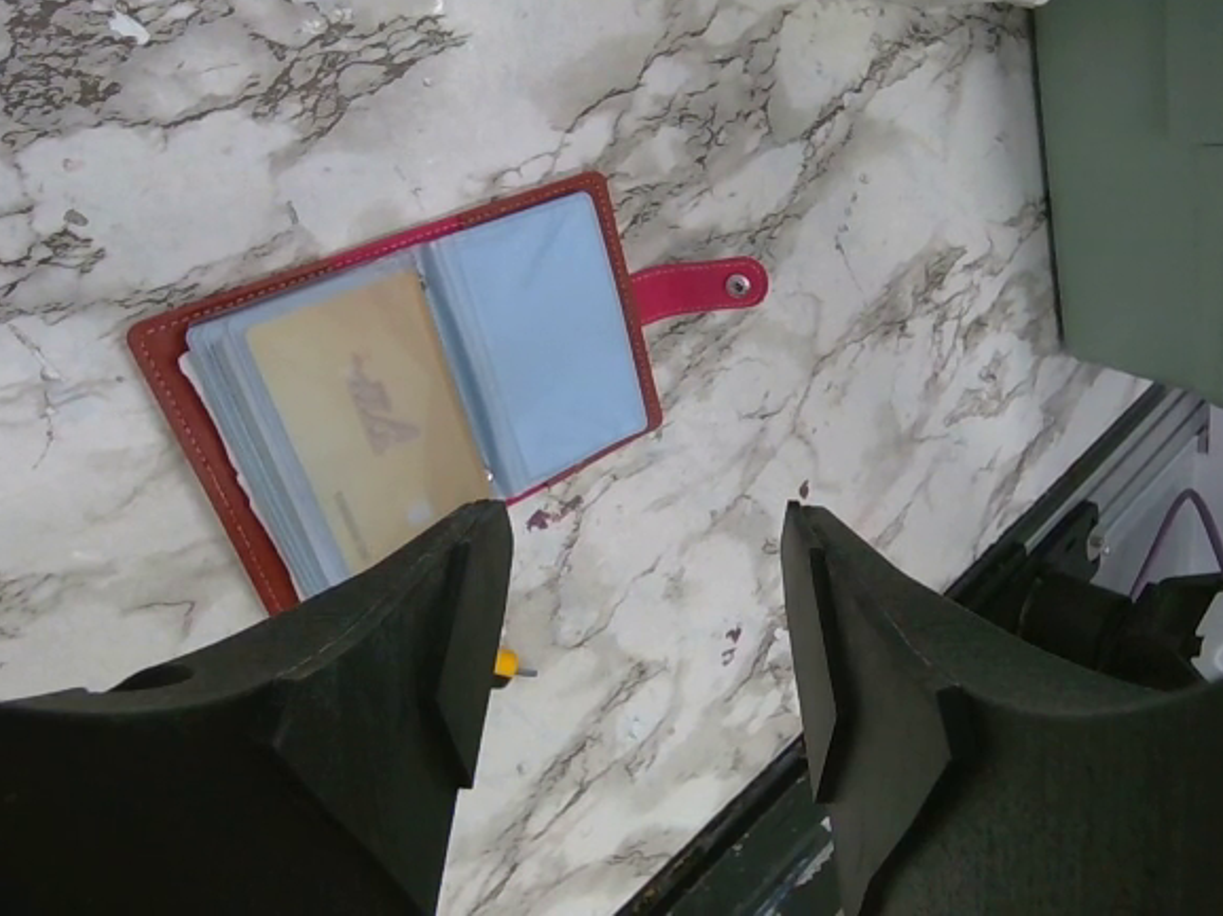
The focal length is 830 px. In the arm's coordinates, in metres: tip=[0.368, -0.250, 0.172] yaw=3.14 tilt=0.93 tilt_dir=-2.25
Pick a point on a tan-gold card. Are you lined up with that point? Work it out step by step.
Tan-gold card: pixel (352, 367)
Spot straight below the gripper: (366, 410)
Offset right in the image ≈ -0.003 m
Offset up in the image ≈ 0.014 m
Image right, in the arm's axes = (cos(yaw), sin(yaw)) = (cos(3.14), sin(3.14)) = (-1.000, 0.002)
Image up, in the arm's axes = (-sin(yaw), cos(yaw)) = (-0.002, -1.000)
Move = offset right · image right + offset up · image up = -0.003 · (-1.000, 0.002) + 0.014 · (-0.002, -1.000) = (0.003, -0.014) m
Target = tip + move = (0.368, -0.250) + (0.003, -0.014) = (0.371, -0.264) m
Length of the move = √(0.003² + (-0.014)²) = 0.014 m
Lined up (within 0.02 m)? 0.014 < 0.02, so yes
